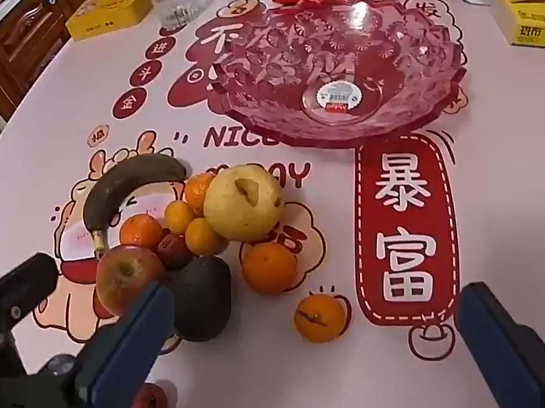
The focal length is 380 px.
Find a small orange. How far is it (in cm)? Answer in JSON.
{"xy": [267, 266], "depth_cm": 30.0}
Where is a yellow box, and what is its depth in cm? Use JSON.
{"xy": [542, 23], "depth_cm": 44.7}
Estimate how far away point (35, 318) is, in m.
0.316
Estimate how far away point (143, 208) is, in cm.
38.7
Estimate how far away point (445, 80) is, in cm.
37.3
